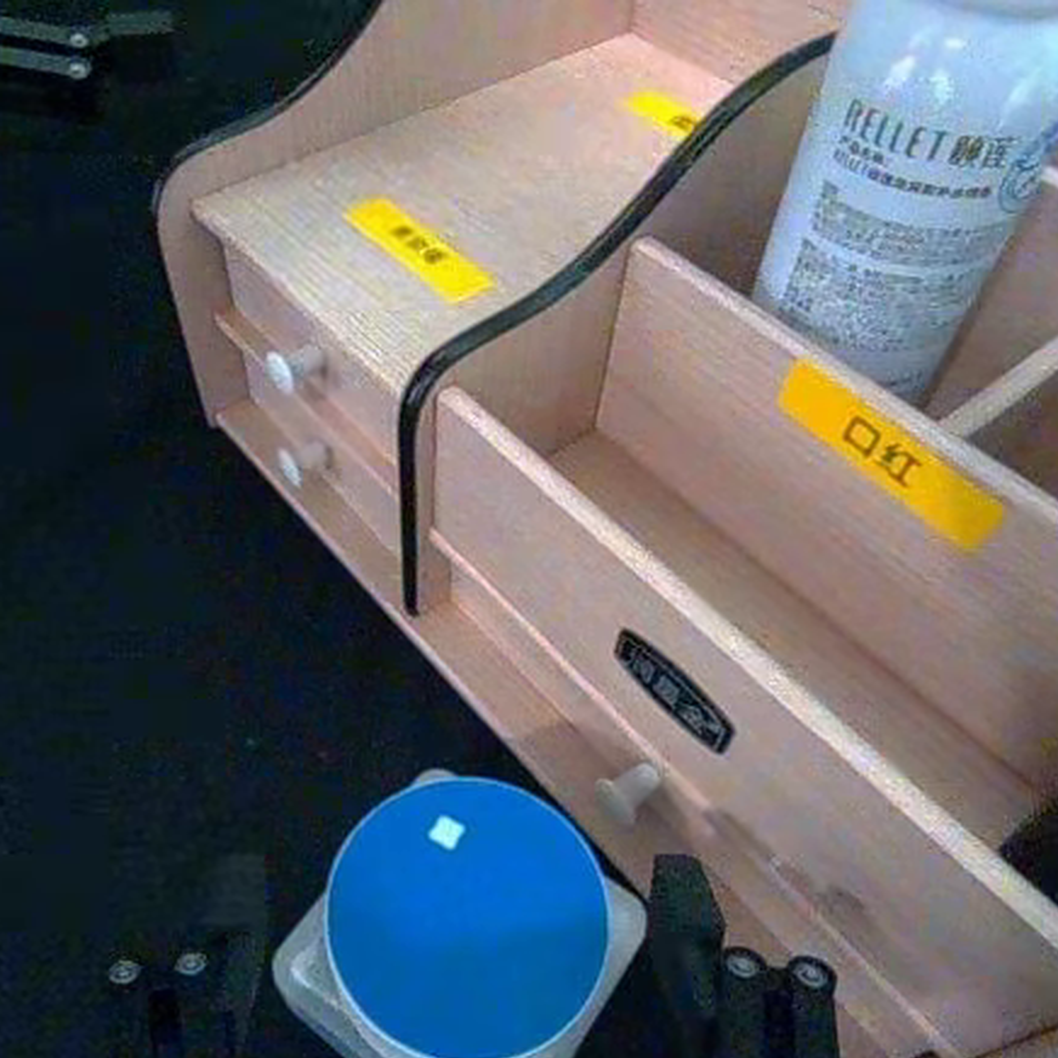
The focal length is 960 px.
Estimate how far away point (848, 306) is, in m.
0.194
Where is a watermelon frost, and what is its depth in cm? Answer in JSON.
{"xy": [464, 918], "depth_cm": 17.7}
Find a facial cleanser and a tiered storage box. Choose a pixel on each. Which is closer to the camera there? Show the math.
Facial cleanser: at (928, 168), depth ≈ 16.8 cm
Tiered storage box: at (809, 658), depth ≈ 22.1 cm
Compare the depths: 16.8 < 22.1
Answer: facial cleanser
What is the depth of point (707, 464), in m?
0.233
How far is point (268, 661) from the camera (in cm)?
27.4
